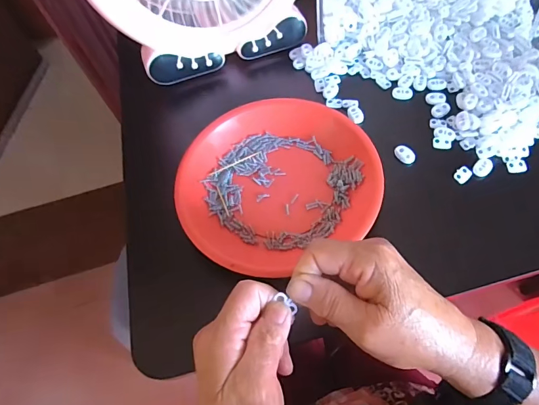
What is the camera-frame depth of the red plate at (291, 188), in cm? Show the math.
Edges: (173, 190), (385, 190)
Physical span across the view ≈ 21.2 cm
Span in pixels = 385 - 173 = 212 px
Focal length ≈ 380 px
Distance = focal length × physical span / span in pixels = 380 × 21.2 / 212 = 38.0 cm
